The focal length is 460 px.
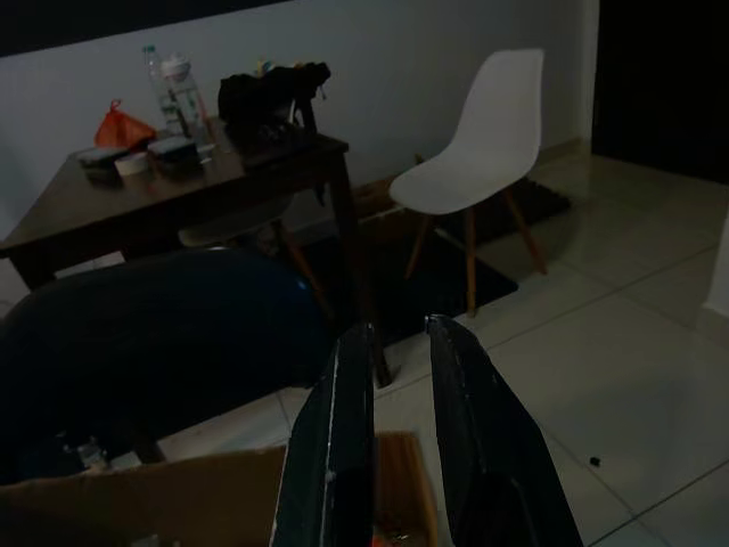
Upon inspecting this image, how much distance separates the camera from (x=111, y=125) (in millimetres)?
1390

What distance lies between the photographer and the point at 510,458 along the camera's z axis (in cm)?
6.8

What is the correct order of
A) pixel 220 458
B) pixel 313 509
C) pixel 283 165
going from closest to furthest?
pixel 313 509
pixel 220 458
pixel 283 165

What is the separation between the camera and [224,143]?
3.906 ft

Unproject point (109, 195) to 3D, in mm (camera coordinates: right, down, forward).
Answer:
(-534, -149, 976)

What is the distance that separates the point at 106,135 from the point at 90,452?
35.09 inches

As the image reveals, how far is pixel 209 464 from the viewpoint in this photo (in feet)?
1.541

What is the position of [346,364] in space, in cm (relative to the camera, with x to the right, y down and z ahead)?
(-0.3, 1.8, 8.5)

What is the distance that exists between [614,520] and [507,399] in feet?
3.340

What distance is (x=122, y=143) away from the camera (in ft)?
4.576

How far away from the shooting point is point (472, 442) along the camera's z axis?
7.0 cm

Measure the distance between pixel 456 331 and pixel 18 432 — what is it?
2.091 ft

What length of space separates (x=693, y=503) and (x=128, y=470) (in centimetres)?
97.2

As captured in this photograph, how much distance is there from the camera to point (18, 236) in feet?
2.818

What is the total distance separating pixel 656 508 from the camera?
2.873 feet

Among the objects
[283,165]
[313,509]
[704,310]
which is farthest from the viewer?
[704,310]

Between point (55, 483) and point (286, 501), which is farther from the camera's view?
point (55, 483)

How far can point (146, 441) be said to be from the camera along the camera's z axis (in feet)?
3.403

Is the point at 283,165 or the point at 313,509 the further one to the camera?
the point at 283,165

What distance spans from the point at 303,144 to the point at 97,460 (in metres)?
0.942

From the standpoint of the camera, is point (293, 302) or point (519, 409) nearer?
point (519, 409)

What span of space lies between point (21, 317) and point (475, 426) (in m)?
0.623

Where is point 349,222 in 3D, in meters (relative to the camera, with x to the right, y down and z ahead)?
(-0.034, -0.097, 1.039)
